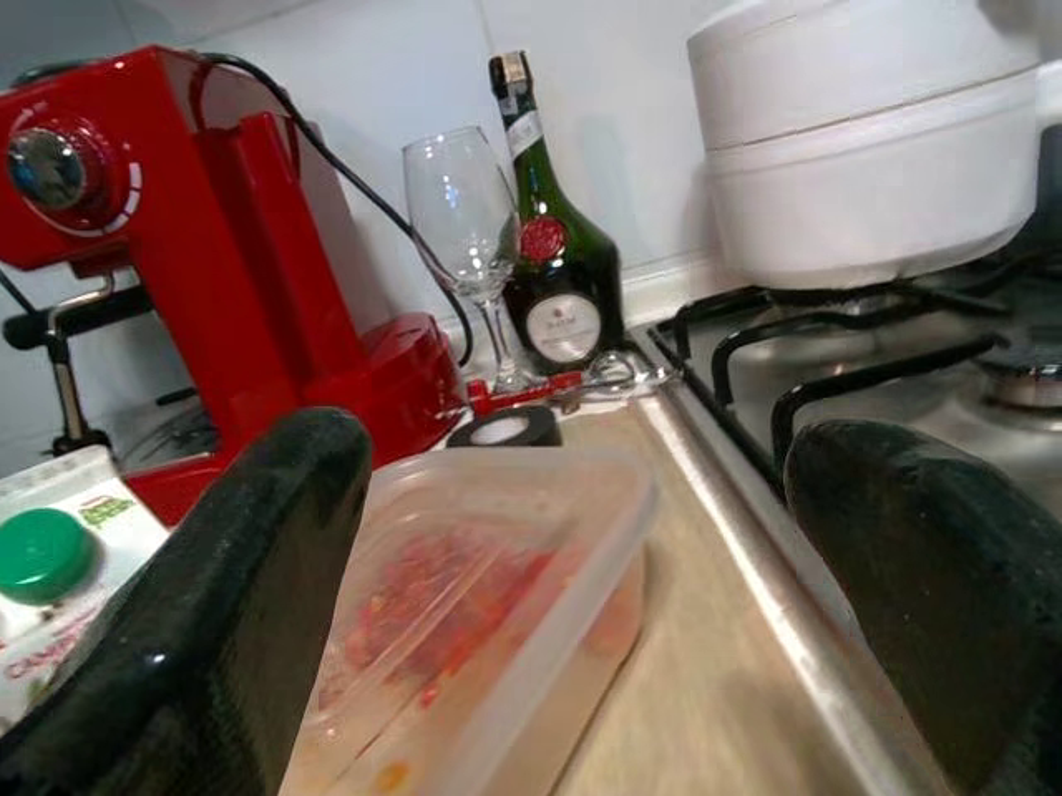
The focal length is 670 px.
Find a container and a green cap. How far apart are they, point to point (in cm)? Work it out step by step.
Container: pixel (488, 617), depth ~ 19.7 cm
Green cap: pixel (45, 548), depth ~ 21.5 cm
Difference in the image plane ~ 14.5 cm
Depth difference = 21.5 - 19.7 = 1.8 cm
Total distance = sqrt(difference in the image plane**2 + depth difference**2) = sqrt(14.5**2 + 1.8**2) = 14.6 cm
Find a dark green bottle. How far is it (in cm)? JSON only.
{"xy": [561, 291], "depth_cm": 50.3}
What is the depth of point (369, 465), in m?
0.100
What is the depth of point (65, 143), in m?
0.380
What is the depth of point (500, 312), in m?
0.529
